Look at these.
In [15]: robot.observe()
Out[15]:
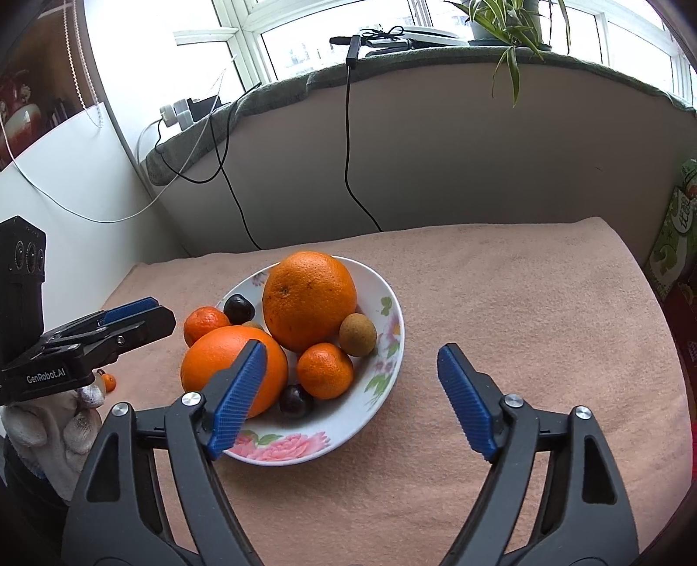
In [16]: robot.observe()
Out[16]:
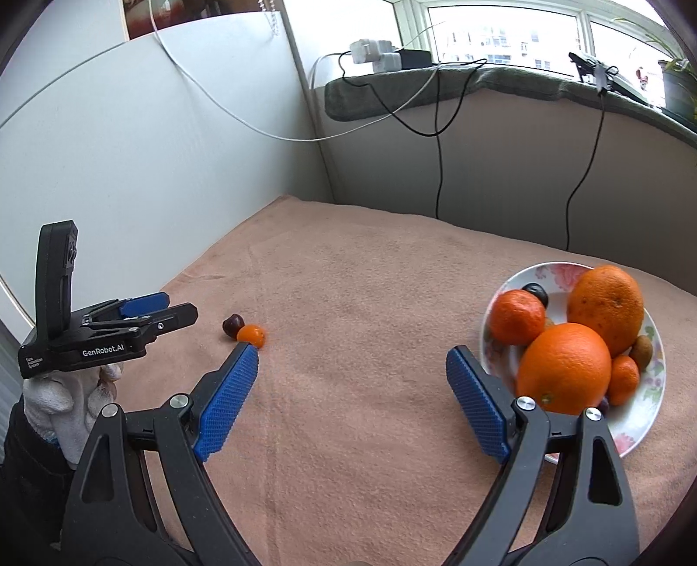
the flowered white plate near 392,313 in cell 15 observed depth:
17.9 cm.
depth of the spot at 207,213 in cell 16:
38.2 cm.
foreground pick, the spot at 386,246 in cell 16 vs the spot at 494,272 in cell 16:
The spot at 494,272 in cell 16.
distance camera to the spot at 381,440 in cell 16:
16.1 cm.
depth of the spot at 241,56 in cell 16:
30.9 cm.
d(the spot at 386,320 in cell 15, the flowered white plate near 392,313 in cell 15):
0.6 cm.
